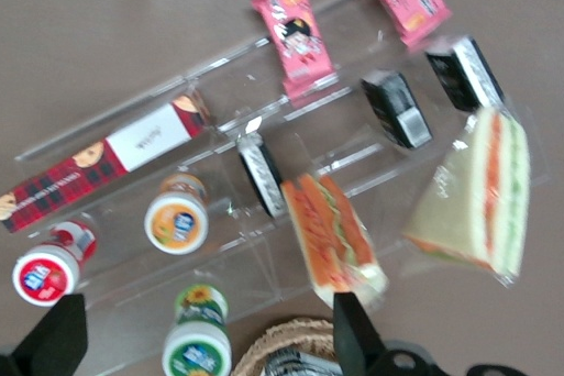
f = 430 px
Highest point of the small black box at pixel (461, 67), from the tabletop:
142mm.
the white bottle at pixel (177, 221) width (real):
55mm.
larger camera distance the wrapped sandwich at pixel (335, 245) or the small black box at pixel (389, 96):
The small black box.
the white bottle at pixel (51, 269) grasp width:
50mm.
